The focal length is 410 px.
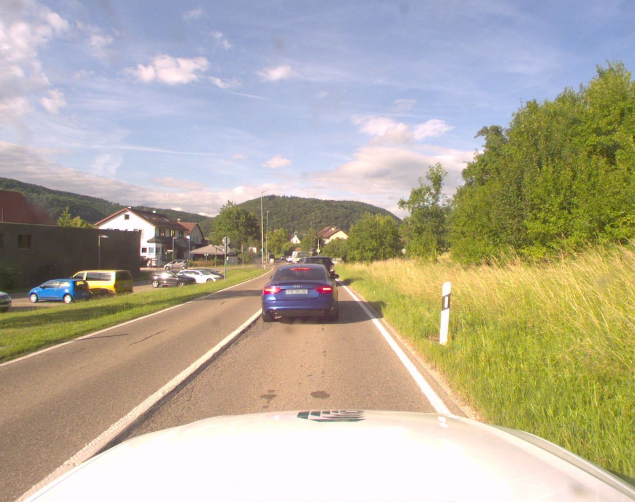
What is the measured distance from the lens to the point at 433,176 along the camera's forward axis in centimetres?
2560

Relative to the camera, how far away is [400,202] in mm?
42891

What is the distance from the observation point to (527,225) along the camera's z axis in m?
11.9

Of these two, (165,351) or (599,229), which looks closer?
(165,351)

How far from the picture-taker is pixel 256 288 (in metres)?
20.3

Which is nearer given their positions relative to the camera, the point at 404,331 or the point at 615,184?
the point at 404,331

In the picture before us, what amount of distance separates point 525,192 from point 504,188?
1195mm

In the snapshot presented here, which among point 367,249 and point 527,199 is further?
point 367,249

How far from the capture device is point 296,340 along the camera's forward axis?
853 cm

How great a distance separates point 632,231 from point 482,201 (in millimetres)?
7956

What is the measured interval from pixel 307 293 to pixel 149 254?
70134 millimetres

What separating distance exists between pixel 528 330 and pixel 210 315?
7690 mm

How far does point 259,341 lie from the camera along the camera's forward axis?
7.51 meters

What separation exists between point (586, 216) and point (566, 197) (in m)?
1.73

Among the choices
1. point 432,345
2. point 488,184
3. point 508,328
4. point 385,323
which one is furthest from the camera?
point 488,184

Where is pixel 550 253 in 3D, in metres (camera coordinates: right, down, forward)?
(7.07, 0.08, 12.24)

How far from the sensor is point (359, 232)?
159 ft

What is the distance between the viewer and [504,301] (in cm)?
813

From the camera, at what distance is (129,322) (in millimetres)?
10136

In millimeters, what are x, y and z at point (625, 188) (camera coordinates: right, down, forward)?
(7430, -1487, 9706)

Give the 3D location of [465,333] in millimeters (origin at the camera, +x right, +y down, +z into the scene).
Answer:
(2461, 1346, 6707)

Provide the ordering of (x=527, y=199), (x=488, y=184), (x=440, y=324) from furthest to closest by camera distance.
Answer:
(x=488, y=184) → (x=527, y=199) → (x=440, y=324)

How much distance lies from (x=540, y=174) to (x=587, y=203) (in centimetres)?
144
